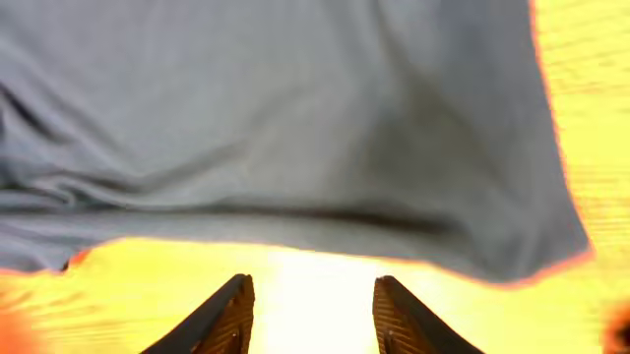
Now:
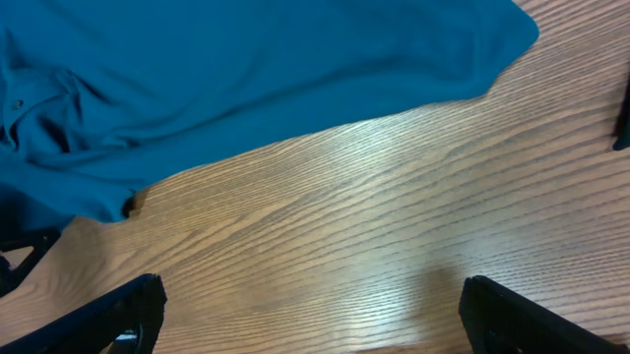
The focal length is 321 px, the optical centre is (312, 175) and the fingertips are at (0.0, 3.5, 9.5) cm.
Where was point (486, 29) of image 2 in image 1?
[537, 230]
